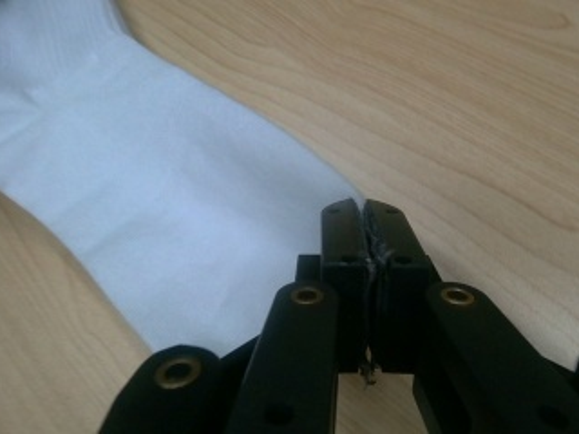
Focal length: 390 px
Question: Work out how far the point at <420, 120> is from the camera's viewpoint.
A. 79.8 centimeters
B. 16.4 centimeters
C. 27.8 centimeters
D. 47.1 centimeters
Answer: B

Question: Is the camera closer to the point at <353, 85> than to the point at <398, 400>?
A. No
B. Yes
Answer: A

Question: The point at <370, 237> vs the point at <113, 283>: is the first one nearer the camera?
A. No
B. Yes
Answer: B

Question: Identify the one closer to the camera: the point at <47, 248> or the point at <131, 24>.
A. the point at <131, 24>
B. the point at <47, 248>
Answer: B

